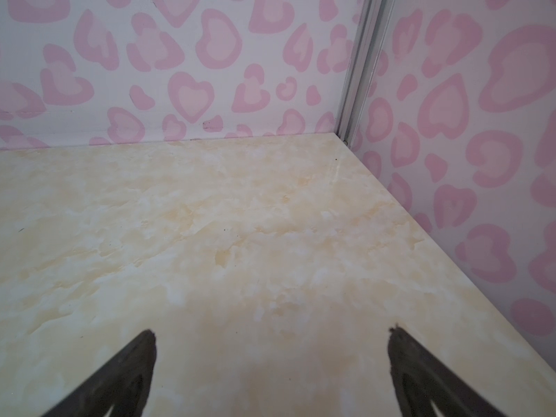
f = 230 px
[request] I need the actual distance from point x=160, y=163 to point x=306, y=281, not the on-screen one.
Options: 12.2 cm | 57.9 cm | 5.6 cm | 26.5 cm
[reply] 26.5 cm
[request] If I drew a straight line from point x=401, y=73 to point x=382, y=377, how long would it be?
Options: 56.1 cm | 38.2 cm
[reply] 38.2 cm
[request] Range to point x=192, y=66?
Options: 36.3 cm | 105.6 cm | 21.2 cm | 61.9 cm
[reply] 36.3 cm
